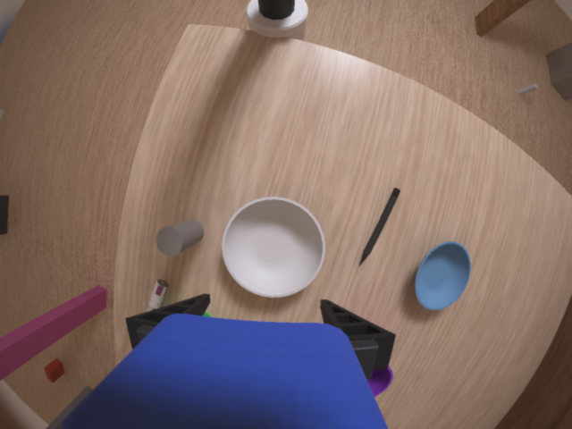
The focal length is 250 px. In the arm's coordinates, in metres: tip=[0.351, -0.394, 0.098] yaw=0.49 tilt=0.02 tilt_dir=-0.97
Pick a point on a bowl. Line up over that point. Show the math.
Bowl: at (273, 247)
Going straight down, the gripper lands at: (276, 241)
Offset right in the picture ~ -0.003 m
Offset up in the picture ~ -0.008 m
Picture right, in the arm's axes = (cos(yaw), sin(yaw)) = (cos(0.49), sin(0.49)) = (0.882, 0.471)
Picture up, in the arm's axes = (-sin(yaw), cos(yaw)) = (-0.471, 0.882)
Move = offset right * picture right + offset up * picture up = -0.003 * (0.882, 0.471) + (-0.008) * (-0.471, 0.882) = (0.001, -0.008) m
Target = tip + move = (0.351, -0.394) + (0.001, -0.008) = (0.352, -0.402) m
Length of the move = sqrt(0.001**2 + (-0.008)**2) = 0.008 m
Lined up before the move (within 0.02 m)? 0.008 < 0.02, so yes
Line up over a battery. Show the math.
Battery: at (157, 295)
Going straight down, the gripper lands at: (276, 241)
Offset right in the picture ~ -0.165 m
Offset up in the picture ~ -0.084 m
Picture right, in the arm's axes = (cos(yaw), sin(yaw)) = (cos(0.49), sin(0.49)) = (0.882, 0.471)
Picture up, in the arm's axes = (-sin(yaw), cos(yaw)) = (-0.471, 0.882)
Move = offset right * picture right + offset up * picture up = -0.165 * (0.882, 0.471) + (-0.084) * (-0.471, 0.882) = (-0.106, -0.152) m
Target = tip + move = (0.351, -0.394) + (-0.106, -0.152) = (0.245, -0.546) m
Length of the move = sqrt((-0.106)**2 + (-0.152)**2) = 0.185 m
Lined up before the move (within 0.02 m)? 0.185 >= 0.02, so no
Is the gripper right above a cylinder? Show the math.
Cylinder: at (179, 237)
Going straight down, the gripper lands at: (276, 241)
Offset right in the picture ~ -0.099 m
Offset up in the picture ~ 0.012 m
Picture right, in the arm's axes = (cos(yaw), sin(yaw)) = (cos(0.49), sin(0.49)) = (0.882, 0.471)
Picture up, in the arm's axes = (-sin(yaw), cos(yaw)) = (-0.471, 0.882)
Move = offset right * picture right + offset up * picture up = -0.099 * (0.882, 0.471) + 0.012 * (-0.471, 0.882) = (-0.093, -0.036) m
Target = tip + move = (0.351, -0.394) + (-0.093, -0.036) = (0.258, -0.430) m
Length of the move = sqrt((-0.093)**2 + (-0.036)**2) = 0.100 m
Lined up (within 0.02 m)? 0.100 >= 0.02, so no
